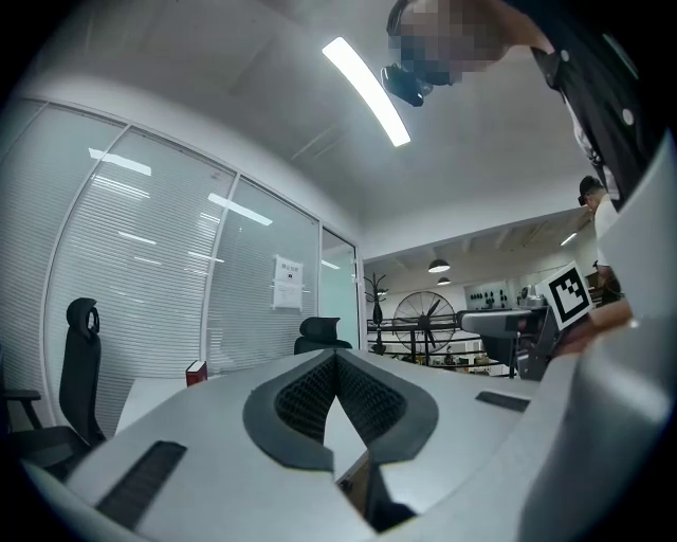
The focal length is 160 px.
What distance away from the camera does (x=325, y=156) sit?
2215 millimetres

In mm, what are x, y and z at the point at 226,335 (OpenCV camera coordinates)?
(-746, 443, 942)

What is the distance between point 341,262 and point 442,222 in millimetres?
1645

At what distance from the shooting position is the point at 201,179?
92.1 centimetres

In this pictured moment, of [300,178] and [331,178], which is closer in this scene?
[300,178]

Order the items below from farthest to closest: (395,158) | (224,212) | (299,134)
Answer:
(395,158)
(299,134)
(224,212)

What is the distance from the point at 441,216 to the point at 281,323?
8.424 ft

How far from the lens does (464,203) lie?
1.89 meters

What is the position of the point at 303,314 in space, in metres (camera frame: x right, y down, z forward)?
(-0.310, 0.430, 1.521)

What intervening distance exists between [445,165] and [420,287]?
4.31 meters

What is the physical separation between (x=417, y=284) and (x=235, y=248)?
19.052ft

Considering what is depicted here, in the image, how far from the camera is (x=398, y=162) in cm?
226.3

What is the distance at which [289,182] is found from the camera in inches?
65.64

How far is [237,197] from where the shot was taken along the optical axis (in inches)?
45.75

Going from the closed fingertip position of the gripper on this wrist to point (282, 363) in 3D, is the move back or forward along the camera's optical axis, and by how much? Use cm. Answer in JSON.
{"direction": "back", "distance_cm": 2.1}

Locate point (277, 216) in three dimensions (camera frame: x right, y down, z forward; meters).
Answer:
(-0.561, -0.541, 1.481)

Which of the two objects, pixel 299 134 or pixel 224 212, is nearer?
pixel 224 212

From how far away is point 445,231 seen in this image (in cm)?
201.0

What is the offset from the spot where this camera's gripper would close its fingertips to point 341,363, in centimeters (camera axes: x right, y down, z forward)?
(-0.4, 0.9, -1.2)

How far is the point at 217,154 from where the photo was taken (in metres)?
1.01

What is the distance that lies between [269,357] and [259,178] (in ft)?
5.35

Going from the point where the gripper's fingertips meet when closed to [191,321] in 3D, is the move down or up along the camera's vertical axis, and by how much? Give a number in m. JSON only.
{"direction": "down", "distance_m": 0.261}

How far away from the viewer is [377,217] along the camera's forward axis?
276.8 centimetres

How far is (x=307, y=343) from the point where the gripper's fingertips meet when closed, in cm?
110.5

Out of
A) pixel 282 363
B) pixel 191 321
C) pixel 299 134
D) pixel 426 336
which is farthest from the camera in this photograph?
pixel 299 134

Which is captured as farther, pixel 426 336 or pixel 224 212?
pixel 426 336

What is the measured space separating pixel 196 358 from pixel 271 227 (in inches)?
47.33
